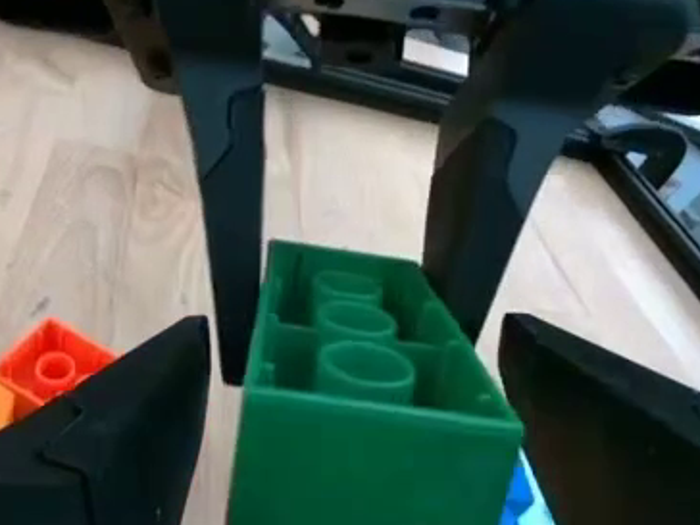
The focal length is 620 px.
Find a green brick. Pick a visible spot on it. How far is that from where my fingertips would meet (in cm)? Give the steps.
Where the fingertips would meet: pixel (353, 338), depth ≈ 10.9 cm
Green brick: pixel (374, 472), depth ≈ 7.0 cm
Forward = object depth − fingertip depth = 7.0 − 10.9 = -3.9 cm
Right of the fingertips ≈ -0.1 cm
Down from the fingertips ≈ 0.9 cm
Total distance = √(forward² + right² + down²) = √((-3.9)² + (-0.1)² + 0.9²) = 4.0 cm
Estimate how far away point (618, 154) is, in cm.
55.2
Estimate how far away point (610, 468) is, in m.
0.07
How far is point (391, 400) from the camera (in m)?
0.08
